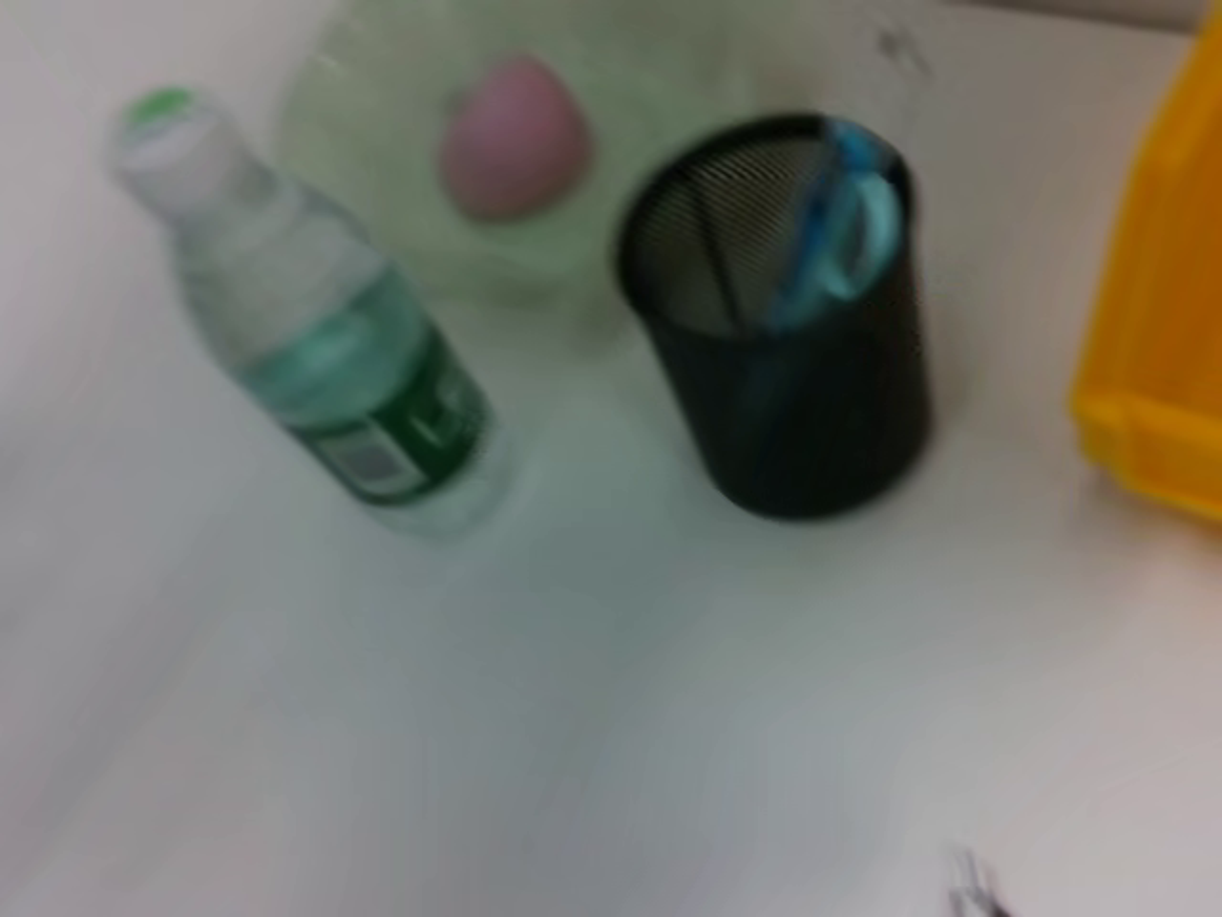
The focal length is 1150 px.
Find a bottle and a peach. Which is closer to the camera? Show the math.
Bottle: at (327, 325), depth ≈ 33.0 cm
Peach: at (512, 134), depth ≈ 45.6 cm
Depths: 33.0 < 45.6
Closer: bottle
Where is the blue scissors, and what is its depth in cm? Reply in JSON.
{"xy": [841, 218], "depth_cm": 32.1}
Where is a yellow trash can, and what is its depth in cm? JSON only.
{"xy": [1156, 365], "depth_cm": 33.3}
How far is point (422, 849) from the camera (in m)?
0.355
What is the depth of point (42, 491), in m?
0.486
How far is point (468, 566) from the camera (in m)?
0.405
